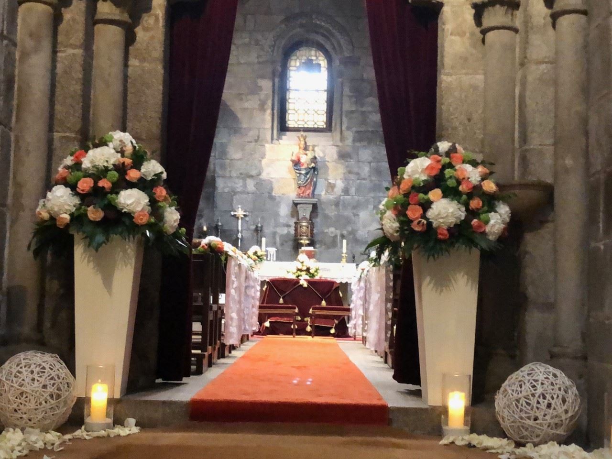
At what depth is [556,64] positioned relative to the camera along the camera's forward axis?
13.0ft

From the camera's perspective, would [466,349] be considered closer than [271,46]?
Yes

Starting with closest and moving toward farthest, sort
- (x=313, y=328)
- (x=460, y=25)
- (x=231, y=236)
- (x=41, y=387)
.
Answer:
1. (x=41, y=387)
2. (x=460, y=25)
3. (x=313, y=328)
4. (x=231, y=236)

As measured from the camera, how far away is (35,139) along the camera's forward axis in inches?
163

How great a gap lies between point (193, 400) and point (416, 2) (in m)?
2.90

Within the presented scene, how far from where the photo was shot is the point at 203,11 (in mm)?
4711

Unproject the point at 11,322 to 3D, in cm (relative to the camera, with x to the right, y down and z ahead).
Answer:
(-175, 55, 408)

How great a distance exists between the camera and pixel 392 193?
3.73 meters

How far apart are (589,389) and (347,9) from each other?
10549 millimetres

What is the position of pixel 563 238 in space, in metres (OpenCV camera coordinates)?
(1.43, 0.05, 3.80)

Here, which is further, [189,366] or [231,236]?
[231,236]

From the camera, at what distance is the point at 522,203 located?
3900 mm

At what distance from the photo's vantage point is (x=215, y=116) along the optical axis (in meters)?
4.64

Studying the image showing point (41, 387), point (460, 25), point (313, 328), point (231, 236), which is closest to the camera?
point (41, 387)

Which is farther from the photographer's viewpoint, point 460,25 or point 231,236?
point 231,236

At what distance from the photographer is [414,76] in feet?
15.1

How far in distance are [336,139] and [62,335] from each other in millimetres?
8986

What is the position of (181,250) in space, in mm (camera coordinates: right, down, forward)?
(-717, 120, 3951)

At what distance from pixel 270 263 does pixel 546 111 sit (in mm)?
6723

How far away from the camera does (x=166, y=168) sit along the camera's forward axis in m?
4.51

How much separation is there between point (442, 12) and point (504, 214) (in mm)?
1596

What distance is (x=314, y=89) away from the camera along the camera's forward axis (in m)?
13.1

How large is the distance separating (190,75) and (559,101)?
2.36 m
